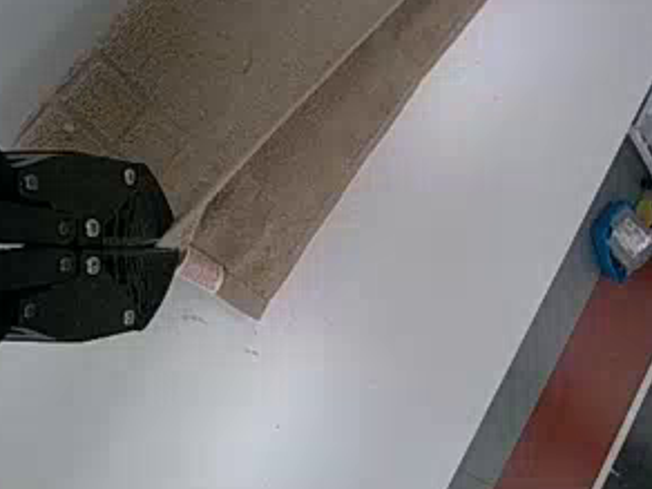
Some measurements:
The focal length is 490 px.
1. What's the distance from my viewpoint to the surface at (x=396, y=199)?
Around 37 centimetres.
2. What's the distance from my viewpoint to the surface at (x=648, y=215)?
Around 210 centimetres.
3. What's the distance from my viewpoint to the surface at (x=637, y=148)?
Around 205 centimetres.
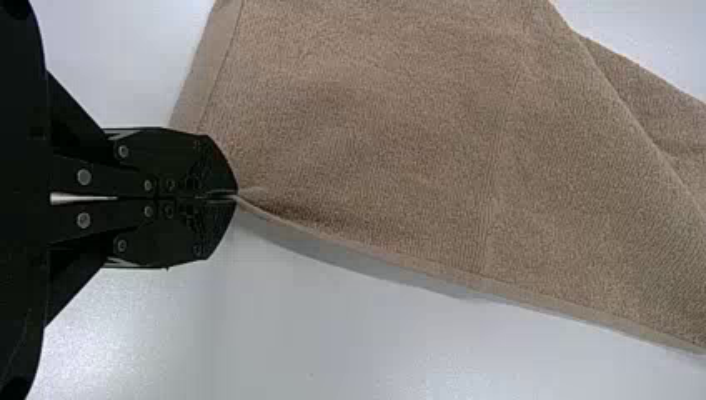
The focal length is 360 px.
4. What's the distance from my viewpoint to the surface at (x=322, y=252)?
Around 21 centimetres.
5. What's the distance from my viewpoint to the surface at (x=205, y=20)?
Around 21 centimetres.
6. What's the distance from my viewpoint to the surface at (x=555, y=122)?
Around 24 centimetres.
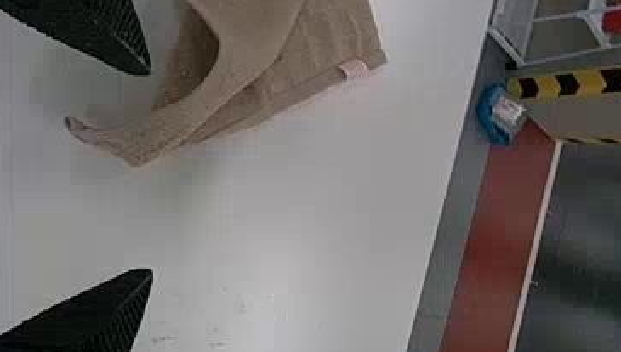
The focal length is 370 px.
7. What's the distance from my viewpoint to the surface at (x=72, y=274)?
Around 25 centimetres.
8. What's the distance from my viewpoint to the surface at (x=276, y=269)?
Around 34 centimetres.
9. What's the distance from my viewpoint to the surface at (x=339, y=119)?
Around 37 centimetres.
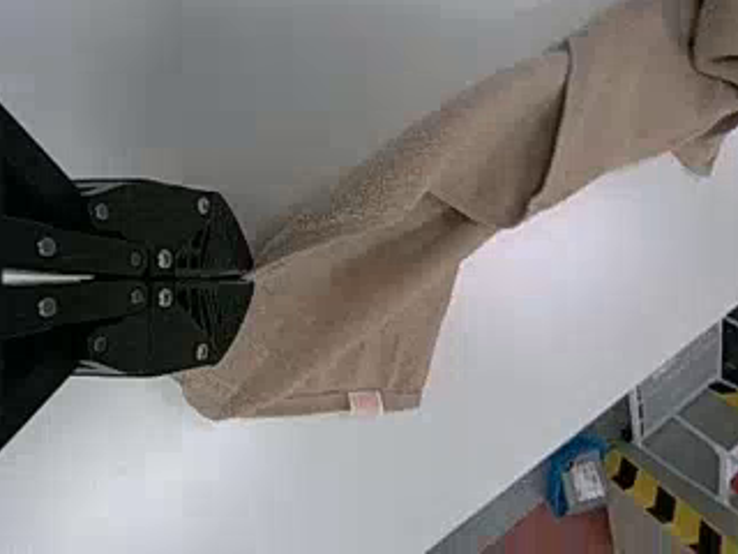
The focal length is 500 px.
10. What's the distance from my viewpoint to the surface at (x=663, y=407)?
Around 204 centimetres.
11. What's the distance from my viewpoint to the surface at (x=457, y=195)?
Around 34 centimetres.
12. What's the distance from my viewpoint to the surface at (x=432, y=220)?
Around 35 centimetres.
